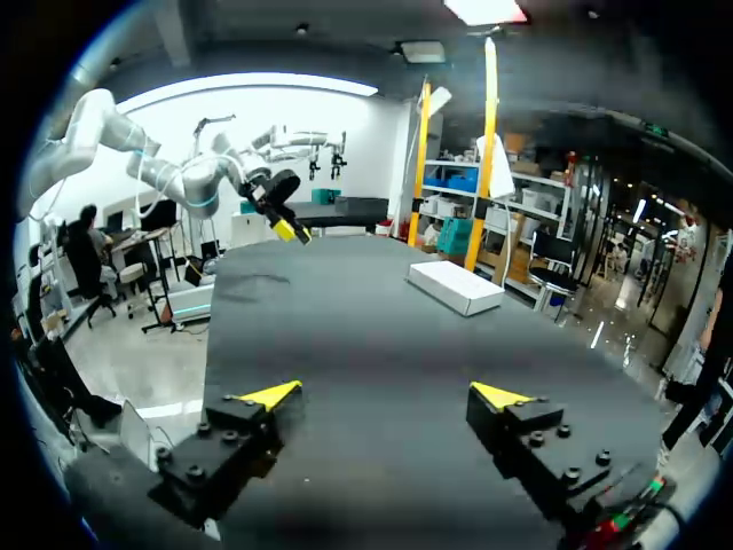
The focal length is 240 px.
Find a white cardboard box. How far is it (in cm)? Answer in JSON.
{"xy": [466, 292], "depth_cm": 48.6}
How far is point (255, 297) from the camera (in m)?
0.460
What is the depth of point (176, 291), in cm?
127.0
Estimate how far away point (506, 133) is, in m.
2.145
